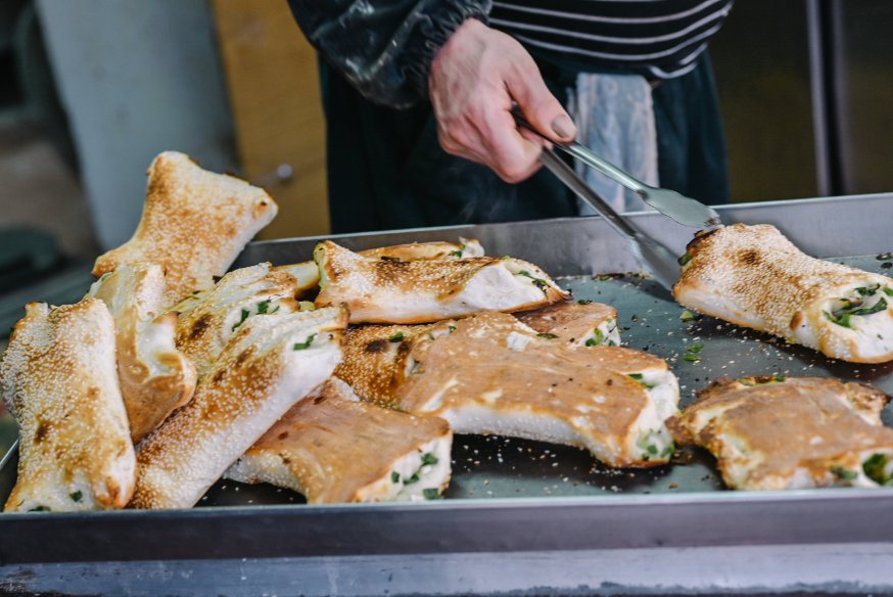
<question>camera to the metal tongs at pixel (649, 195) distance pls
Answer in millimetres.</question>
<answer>873</answer>
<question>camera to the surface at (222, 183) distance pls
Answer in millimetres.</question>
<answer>965</answer>
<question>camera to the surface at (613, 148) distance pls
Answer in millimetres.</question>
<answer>1045</answer>
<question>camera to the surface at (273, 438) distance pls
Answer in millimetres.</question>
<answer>761</answer>
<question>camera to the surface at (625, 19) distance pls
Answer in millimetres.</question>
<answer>1003</answer>
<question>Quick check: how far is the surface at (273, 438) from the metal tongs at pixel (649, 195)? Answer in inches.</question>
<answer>11.0</answer>
